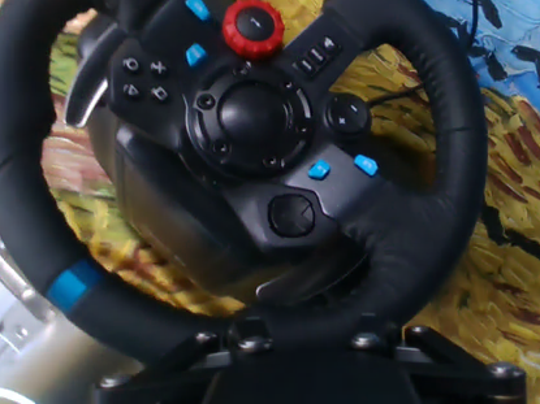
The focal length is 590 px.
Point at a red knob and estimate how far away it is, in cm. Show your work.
Position in the image: (254, 25)
Edge pixels: (223, 28), (284, 28)
Span in the image = 284 - 223 = 61 px
Physical span ~ 3.4 cm
Depth = focal length * physical span / span in the image = 590 * 3.4 / 61 = 32.9 cm
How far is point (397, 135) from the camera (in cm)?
46.7
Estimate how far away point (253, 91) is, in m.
0.324
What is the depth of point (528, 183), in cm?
45.1
